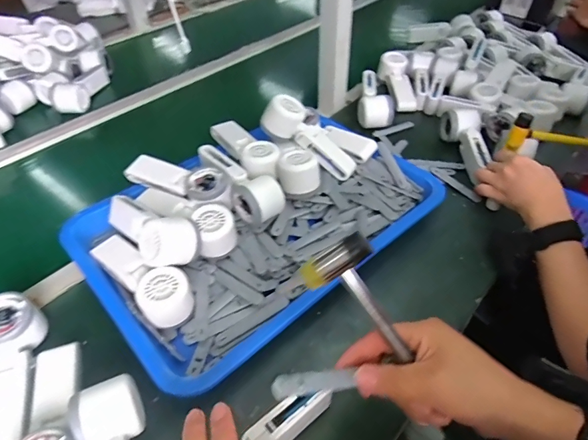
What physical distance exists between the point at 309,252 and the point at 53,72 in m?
0.77

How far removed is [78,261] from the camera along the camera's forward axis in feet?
1.68

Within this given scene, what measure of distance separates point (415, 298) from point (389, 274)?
0.05 meters

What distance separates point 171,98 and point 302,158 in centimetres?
126.5

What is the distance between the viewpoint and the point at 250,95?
1727mm

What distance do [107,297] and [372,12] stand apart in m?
1.78

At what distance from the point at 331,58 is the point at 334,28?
5.1 centimetres

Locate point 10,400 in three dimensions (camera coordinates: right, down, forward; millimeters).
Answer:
(-279, 178, 404)

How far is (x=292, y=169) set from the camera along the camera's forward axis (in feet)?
1.91

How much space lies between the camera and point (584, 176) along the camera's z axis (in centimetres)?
119.1

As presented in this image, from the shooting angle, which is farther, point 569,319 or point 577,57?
point 577,57

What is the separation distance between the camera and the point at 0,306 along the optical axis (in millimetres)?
452

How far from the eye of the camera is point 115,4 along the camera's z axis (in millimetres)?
1358

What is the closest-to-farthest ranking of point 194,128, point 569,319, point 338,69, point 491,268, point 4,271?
point 569,319 → point 491,268 → point 338,69 → point 4,271 → point 194,128

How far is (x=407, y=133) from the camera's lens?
2.663 ft

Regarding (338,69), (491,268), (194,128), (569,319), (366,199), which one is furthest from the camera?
(194,128)

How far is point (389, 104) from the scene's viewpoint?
0.77 metres

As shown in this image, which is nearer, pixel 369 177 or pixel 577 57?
pixel 369 177

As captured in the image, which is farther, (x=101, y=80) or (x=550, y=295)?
(x=101, y=80)

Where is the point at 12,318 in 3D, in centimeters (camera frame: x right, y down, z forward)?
(-30.6, 10.7, 44.8)

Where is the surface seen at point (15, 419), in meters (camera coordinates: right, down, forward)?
(-0.266, 0.191, 0.394)

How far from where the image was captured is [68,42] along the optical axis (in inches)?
37.54

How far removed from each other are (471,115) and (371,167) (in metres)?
0.21
